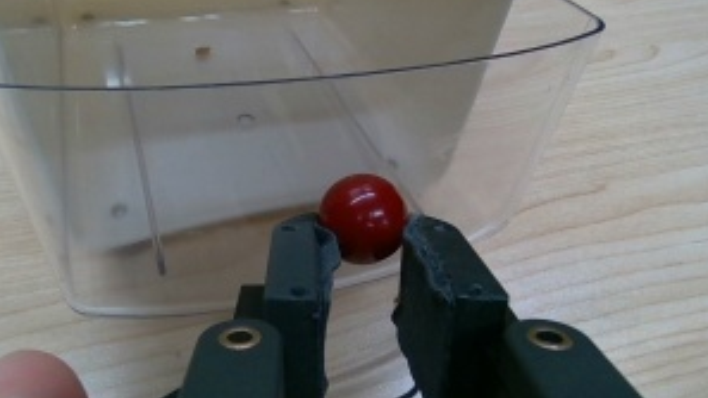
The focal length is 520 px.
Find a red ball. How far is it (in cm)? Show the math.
Pixel: (363, 210)
Edges: (342, 181), (389, 253)
Apparent size = sqrt((389 - 342)^2 + (253 - 181)^2) = 86 px
True size: about 1.8 cm
Depth = focal length * true size / apparent size = 520 * 1.8 / 86 = 10.9 cm
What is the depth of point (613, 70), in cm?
28.6
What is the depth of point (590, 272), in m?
0.190
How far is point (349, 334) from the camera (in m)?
0.163
